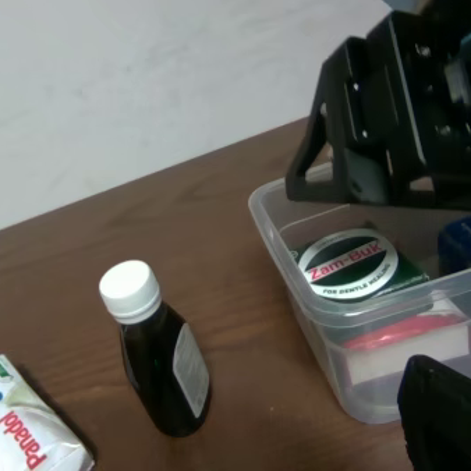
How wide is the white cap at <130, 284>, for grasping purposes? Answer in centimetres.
2.9 cm
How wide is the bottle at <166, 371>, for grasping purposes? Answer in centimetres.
4.3 cm
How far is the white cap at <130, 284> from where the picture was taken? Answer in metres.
0.237 m
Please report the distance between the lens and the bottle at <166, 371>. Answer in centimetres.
25.3 cm
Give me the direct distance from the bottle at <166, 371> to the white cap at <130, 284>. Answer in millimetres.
56 mm
